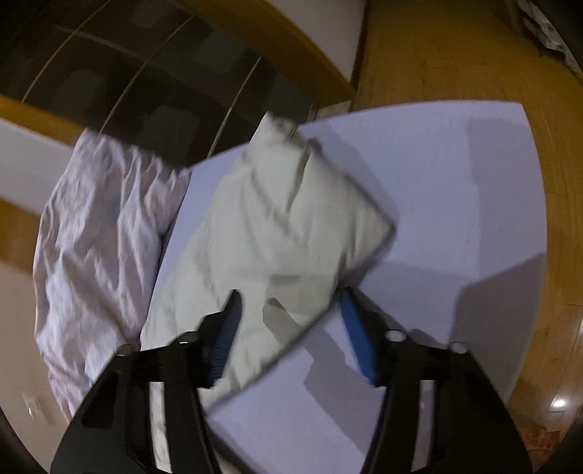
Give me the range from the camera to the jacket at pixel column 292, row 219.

~12.1 cm

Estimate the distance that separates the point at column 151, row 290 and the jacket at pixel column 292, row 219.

~40.5 cm

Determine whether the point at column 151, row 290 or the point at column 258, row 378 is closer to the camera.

the point at column 258, row 378

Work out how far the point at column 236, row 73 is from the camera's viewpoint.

~96.4 cm

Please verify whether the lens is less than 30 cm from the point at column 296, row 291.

yep

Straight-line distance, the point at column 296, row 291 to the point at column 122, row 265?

~40.5 cm

